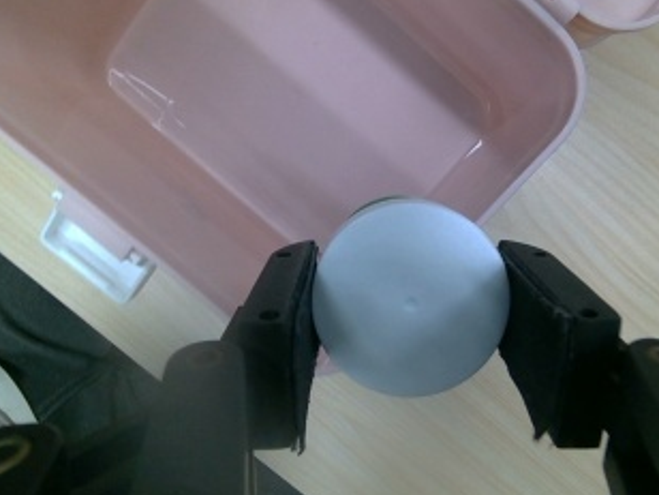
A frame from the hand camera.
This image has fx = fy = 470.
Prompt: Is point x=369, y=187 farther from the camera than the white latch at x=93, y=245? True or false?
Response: true

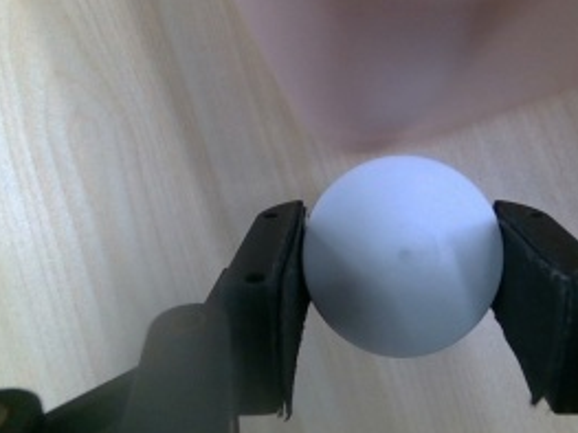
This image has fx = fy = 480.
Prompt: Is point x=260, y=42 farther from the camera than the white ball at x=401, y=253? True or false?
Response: true

